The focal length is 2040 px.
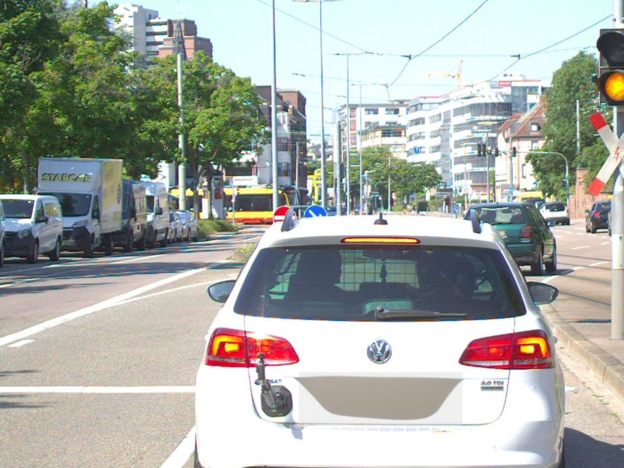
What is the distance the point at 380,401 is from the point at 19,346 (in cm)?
1321

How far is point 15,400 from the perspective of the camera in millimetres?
15731

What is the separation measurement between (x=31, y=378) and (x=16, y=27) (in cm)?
4528

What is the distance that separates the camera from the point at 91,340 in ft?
74.1

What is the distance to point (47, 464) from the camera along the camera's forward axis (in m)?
11.9

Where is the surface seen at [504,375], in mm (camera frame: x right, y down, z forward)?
(851, 621, 8983)

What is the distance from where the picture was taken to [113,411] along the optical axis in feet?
48.9

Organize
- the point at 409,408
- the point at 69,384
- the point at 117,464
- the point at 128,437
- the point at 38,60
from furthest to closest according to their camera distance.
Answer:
the point at 38,60 → the point at 69,384 → the point at 128,437 → the point at 117,464 → the point at 409,408

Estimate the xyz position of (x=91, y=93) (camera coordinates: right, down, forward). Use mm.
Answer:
(-7732, -4904, 72110)

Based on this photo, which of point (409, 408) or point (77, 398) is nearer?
point (409, 408)

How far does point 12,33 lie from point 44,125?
791 centimetres

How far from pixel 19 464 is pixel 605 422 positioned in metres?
4.34

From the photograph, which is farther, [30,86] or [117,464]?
[30,86]

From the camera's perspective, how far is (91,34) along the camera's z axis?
213ft

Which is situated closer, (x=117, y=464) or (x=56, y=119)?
(x=117, y=464)

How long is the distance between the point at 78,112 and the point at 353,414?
63.7 metres

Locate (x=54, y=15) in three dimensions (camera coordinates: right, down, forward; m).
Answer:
(-7.76, -6.55, 62.00)

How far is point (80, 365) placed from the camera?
19030 millimetres

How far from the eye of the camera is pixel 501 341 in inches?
373

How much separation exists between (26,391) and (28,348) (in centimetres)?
513

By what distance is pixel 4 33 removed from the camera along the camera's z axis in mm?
62042

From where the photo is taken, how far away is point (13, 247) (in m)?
50.5

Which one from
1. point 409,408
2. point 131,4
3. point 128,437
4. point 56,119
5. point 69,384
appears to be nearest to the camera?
point 409,408
